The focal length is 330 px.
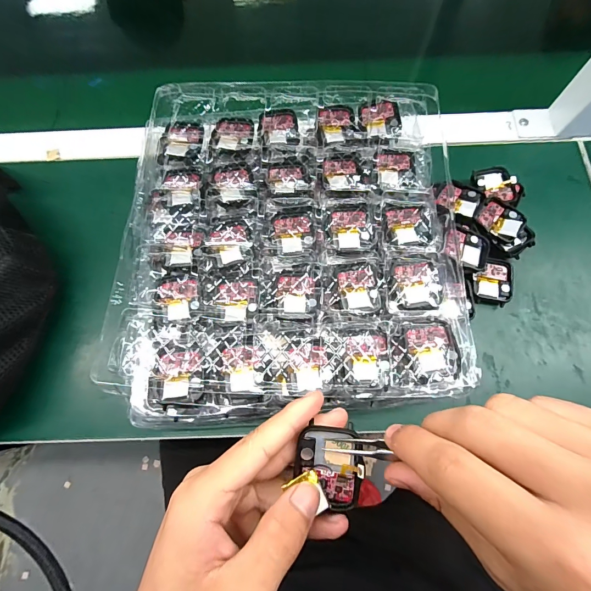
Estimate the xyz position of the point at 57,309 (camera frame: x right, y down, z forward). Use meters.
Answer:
(-0.229, 0.014, 0.323)

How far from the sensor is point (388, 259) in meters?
0.276

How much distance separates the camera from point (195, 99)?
1.065ft

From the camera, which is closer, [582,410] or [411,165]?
[582,410]

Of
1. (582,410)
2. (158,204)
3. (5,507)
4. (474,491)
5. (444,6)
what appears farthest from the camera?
(5,507)

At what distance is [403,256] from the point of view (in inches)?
10.86

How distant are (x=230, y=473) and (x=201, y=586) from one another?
4.5cm

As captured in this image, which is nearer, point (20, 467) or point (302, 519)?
point (302, 519)

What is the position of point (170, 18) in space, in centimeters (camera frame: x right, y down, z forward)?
(-33.8, -75.0, 90.6)

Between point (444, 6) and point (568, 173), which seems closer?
point (568, 173)

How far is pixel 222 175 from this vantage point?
304 mm

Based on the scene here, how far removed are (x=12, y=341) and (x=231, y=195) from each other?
0.752 feet

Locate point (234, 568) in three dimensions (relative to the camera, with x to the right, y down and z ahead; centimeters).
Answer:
(-2.8, 12.5, 15.3)

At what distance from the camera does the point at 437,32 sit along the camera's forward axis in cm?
68.7

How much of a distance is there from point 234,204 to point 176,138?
0.095m

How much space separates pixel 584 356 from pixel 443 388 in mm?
187

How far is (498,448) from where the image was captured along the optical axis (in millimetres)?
131

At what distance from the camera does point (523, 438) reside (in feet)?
0.421

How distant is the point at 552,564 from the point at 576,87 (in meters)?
0.435

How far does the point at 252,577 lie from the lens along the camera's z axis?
5.86 inches

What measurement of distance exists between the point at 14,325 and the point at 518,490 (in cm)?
36.9

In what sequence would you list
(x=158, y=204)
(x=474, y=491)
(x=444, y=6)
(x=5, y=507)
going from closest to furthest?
(x=474, y=491)
(x=158, y=204)
(x=444, y=6)
(x=5, y=507)

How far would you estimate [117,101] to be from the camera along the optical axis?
452mm
